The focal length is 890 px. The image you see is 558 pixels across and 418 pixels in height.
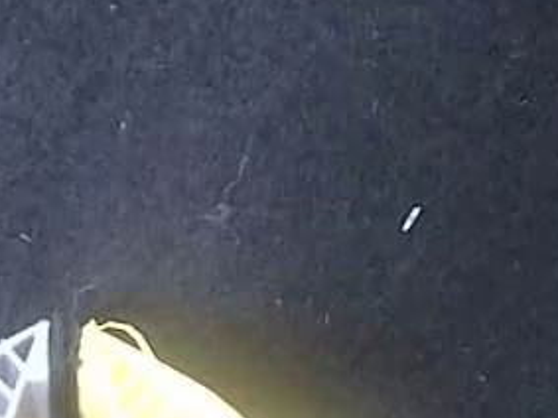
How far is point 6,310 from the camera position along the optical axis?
0.127 metres

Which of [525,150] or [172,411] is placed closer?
[172,411]

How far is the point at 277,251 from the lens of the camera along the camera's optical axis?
0.139 m

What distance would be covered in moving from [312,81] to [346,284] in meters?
0.032

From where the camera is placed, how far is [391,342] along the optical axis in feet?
0.471

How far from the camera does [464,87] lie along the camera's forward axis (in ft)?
0.489

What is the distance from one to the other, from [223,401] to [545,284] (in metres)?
0.055

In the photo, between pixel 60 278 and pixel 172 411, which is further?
pixel 60 278

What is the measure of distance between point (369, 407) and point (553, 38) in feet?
0.218

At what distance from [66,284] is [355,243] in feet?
0.149

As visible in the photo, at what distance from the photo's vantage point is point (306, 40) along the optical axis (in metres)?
0.143

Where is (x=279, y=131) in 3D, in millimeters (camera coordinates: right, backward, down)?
(0, -141, -12)

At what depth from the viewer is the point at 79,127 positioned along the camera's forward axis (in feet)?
0.434

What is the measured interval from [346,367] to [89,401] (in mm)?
45

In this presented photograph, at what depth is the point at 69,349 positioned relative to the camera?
130mm

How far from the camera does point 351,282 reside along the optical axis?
0.142 m

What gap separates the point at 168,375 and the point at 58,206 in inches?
1.35

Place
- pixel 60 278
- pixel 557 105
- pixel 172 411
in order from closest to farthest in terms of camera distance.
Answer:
pixel 172 411 → pixel 60 278 → pixel 557 105

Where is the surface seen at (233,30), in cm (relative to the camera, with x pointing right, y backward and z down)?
(-0.7, -14.0, -2.8)

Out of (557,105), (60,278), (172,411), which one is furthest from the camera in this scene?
(557,105)

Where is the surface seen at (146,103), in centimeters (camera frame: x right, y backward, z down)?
(-2.0, -13.5, -1.6)

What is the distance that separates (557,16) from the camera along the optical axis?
0.505ft
